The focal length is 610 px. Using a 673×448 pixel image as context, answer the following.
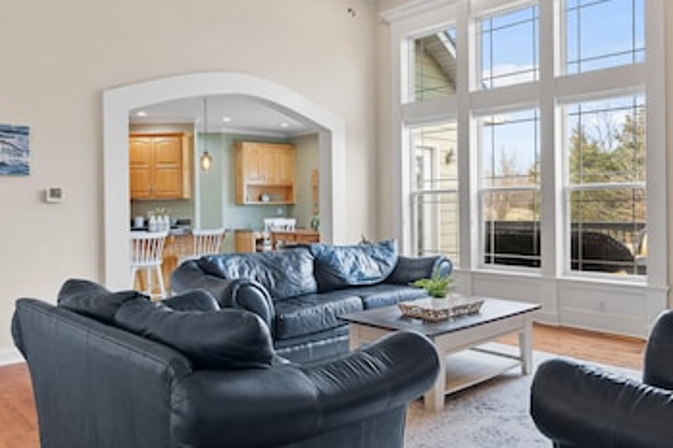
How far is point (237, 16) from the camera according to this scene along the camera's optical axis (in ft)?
20.7

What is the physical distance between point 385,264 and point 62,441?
129 inches

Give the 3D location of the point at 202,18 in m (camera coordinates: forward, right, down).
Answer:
(6.03, -1.30, -2.04)

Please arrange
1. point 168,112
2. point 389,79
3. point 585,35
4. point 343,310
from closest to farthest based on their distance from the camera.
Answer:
point 343,310, point 585,35, point 389,79, point 168,112

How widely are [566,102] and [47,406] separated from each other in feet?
16.4

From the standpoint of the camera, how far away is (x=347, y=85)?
7381mm

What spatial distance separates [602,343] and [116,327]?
4251mm

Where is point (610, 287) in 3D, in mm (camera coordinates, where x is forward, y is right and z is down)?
(5434, 2520, 578)

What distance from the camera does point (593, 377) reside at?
5.52 ft

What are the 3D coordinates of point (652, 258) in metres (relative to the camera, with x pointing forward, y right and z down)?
(5.15, 2.77, 0.30)

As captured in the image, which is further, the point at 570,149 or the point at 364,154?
the point at 364,154

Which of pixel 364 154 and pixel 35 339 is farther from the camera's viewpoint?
pixel 364 154

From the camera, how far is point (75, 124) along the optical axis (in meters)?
5.26

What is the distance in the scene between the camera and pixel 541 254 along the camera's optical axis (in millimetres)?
6012

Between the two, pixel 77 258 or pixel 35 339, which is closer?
pixel 35 339

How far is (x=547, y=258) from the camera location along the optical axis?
5.93 m

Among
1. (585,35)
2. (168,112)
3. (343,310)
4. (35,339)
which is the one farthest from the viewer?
(168,112)

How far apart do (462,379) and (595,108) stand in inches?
125

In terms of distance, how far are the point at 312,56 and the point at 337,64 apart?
15.3 inches

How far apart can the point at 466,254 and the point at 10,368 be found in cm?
441

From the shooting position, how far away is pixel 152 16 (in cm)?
569

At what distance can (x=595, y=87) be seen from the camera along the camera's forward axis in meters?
5.47

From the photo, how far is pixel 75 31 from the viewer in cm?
523
